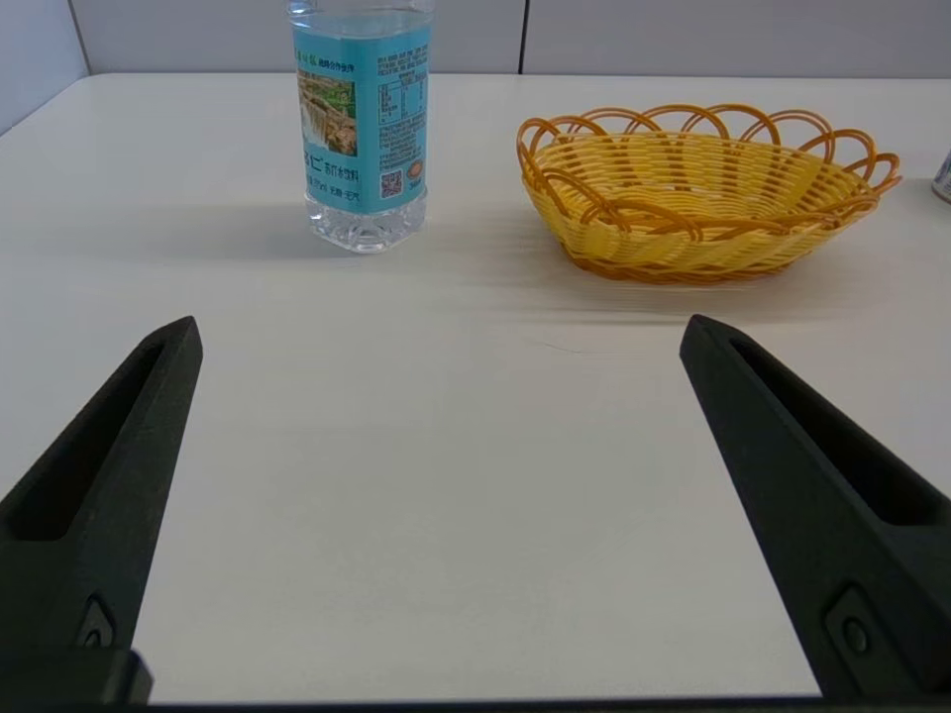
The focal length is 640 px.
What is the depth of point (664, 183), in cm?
36.4
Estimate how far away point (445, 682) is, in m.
0.172
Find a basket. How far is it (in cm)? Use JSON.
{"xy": [698, 188], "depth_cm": 36.3}
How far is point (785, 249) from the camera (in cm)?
30.1
